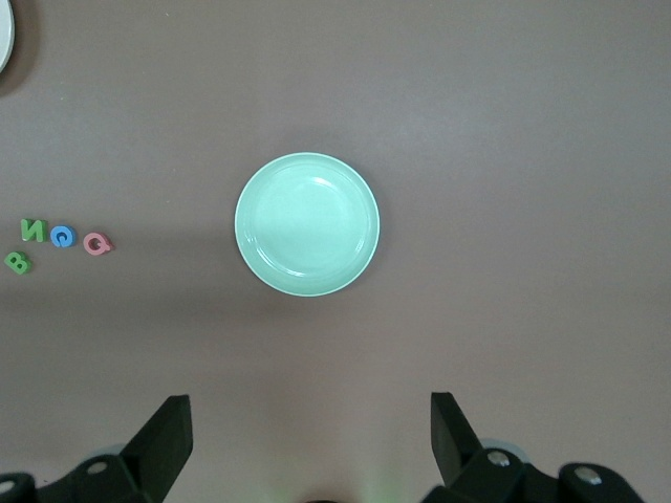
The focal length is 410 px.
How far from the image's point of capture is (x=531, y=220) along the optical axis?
0.58m

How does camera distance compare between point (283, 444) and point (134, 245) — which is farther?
point (283, 444)

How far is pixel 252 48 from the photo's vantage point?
1.753 feet

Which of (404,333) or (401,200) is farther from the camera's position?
(404,333)

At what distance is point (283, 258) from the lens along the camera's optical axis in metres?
0.58

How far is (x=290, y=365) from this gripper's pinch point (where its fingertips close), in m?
0.47

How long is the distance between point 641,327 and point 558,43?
431 mm

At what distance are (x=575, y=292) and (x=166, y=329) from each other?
0.61m

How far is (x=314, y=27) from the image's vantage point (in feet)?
1.74

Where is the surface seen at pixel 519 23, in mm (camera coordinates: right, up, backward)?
(239, 302, -528)

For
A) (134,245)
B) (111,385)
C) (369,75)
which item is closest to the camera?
(369,75)

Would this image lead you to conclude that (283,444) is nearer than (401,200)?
No

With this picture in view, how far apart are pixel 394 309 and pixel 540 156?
0.30m

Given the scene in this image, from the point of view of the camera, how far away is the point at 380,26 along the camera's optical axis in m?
0.53

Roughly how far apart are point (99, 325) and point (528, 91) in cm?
70.4

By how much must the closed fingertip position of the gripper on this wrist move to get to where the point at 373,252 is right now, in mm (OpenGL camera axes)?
(60, 61, -398)

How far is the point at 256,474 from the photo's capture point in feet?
2.16

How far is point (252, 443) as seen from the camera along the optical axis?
64.7 centimetres

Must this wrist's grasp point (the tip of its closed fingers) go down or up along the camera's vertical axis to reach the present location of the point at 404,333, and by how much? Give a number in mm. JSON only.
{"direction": "down", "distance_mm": 61}

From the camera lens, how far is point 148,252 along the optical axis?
58.8 centimetres

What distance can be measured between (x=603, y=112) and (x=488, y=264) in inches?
10.11

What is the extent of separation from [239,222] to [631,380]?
0.64 meters

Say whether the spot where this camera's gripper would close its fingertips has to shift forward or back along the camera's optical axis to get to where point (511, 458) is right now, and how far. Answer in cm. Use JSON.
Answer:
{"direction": "back", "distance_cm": 6.2}

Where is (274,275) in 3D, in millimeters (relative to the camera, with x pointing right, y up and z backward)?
(-90, -31, -577)

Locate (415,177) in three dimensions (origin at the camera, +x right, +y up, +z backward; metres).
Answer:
(0.109, 0.106, -0.567)

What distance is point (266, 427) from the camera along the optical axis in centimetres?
64.1

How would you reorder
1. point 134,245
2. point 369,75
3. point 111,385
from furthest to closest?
point 111,385, point 134,245, point 369,75
